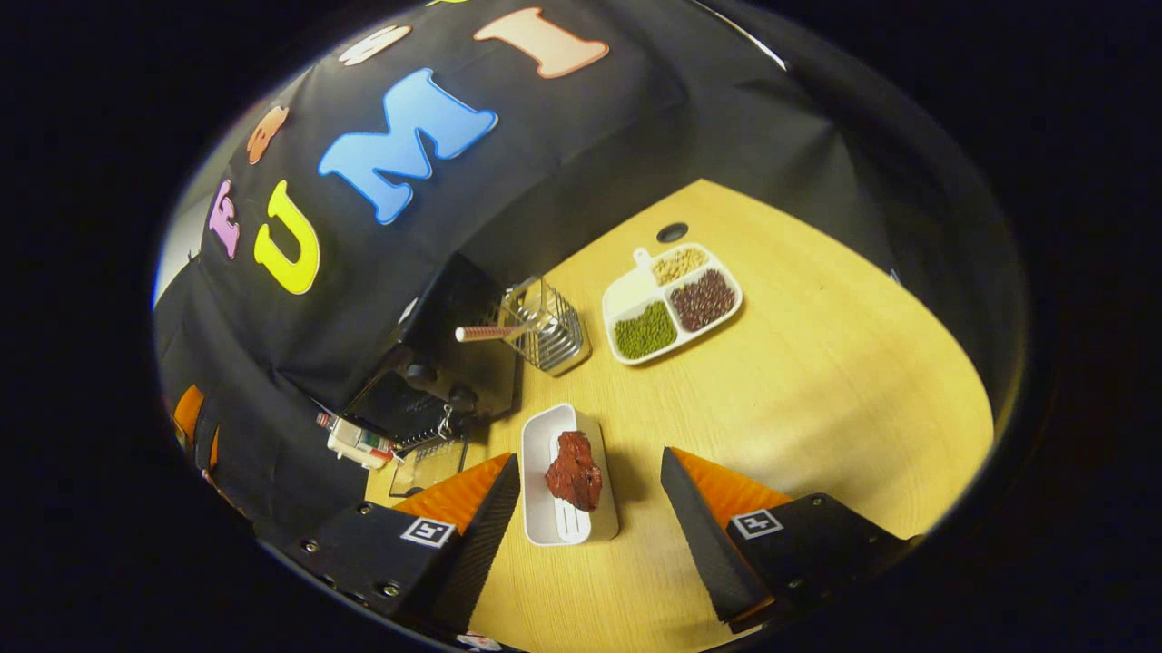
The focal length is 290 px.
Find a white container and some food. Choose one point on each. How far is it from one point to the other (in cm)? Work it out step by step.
White container: pixel (558, 524), depth ≈ 22.0 cm
Food: pixel (643, 334), depth ≈ 31.8 cm
Offset in the image plane ≈ 22.5 cm
Depth offset = 31.8 − 22.0 = 9.8 cm
Distance = √(offset in the image plane² + depth offset²) = √(22.5² + 9.8²) = 24.5 cm
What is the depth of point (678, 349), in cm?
28.9
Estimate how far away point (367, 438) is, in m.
0.467
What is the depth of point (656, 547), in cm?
16.8
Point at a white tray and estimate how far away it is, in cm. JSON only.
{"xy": [635, 291], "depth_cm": 37.1}
